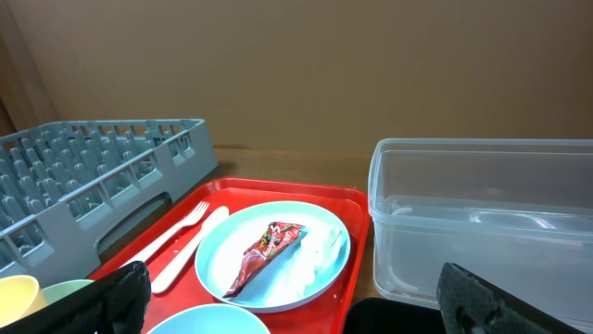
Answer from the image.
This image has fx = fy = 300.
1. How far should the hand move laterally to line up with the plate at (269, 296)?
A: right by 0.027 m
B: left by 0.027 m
B
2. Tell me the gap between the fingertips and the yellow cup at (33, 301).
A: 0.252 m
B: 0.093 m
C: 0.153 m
A
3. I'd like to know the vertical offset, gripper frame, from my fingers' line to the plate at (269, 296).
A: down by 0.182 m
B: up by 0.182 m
A
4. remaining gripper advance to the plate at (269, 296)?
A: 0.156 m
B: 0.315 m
A
